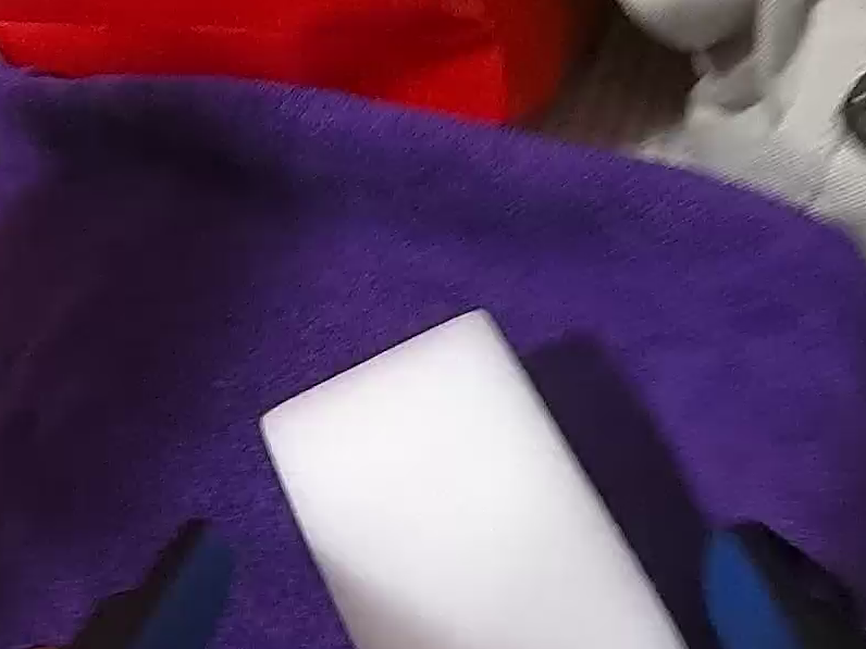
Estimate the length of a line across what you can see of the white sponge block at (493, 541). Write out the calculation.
True size ~ 4.9 cm
Opposite edges: (342, 617), (594, 491)
Size in the image = sqrt((594 - 342)**2 + (617 - 491)**2) = 282 px
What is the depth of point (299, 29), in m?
0.143
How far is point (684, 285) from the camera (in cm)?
13.2
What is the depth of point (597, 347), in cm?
14.5
